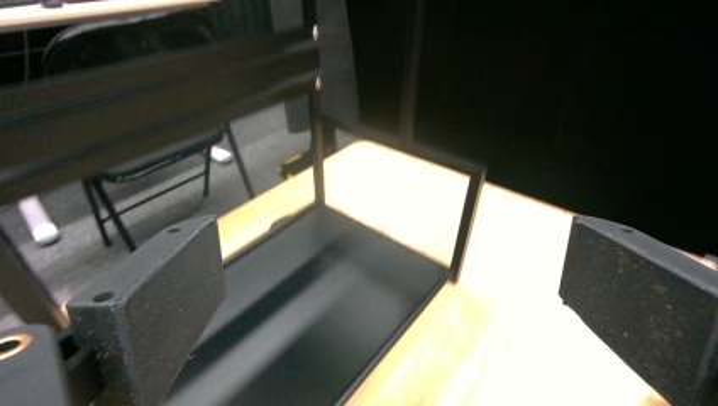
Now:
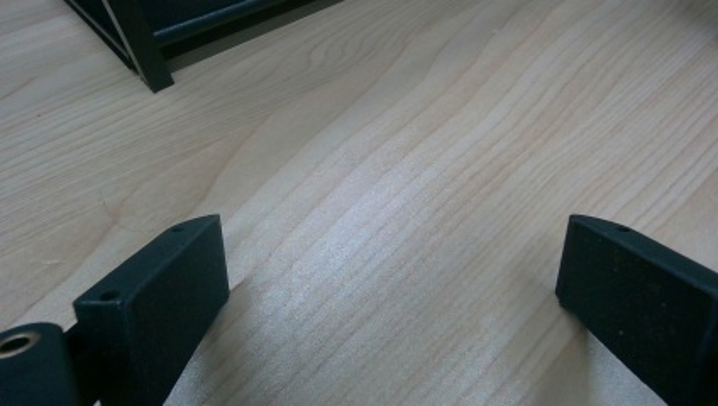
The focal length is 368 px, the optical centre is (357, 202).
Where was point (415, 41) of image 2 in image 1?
out of view
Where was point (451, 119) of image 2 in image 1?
out of view
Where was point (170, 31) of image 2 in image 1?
out of view
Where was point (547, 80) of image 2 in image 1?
out of view
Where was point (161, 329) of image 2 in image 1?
on the gripper
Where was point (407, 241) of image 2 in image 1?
out of view
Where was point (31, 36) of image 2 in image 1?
out of view
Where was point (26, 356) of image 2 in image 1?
on the gripper
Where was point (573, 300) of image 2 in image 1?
on the gripper
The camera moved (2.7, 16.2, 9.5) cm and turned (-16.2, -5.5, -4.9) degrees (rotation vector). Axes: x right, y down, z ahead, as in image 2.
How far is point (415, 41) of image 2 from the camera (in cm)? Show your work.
Match in image 1: out of view, so can't triangulate
Depth ≈ 12.8 cm
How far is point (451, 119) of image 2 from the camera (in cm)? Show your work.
Match in image 1: out of view, so can't triangulate
Depth ≈ 10.3 cm
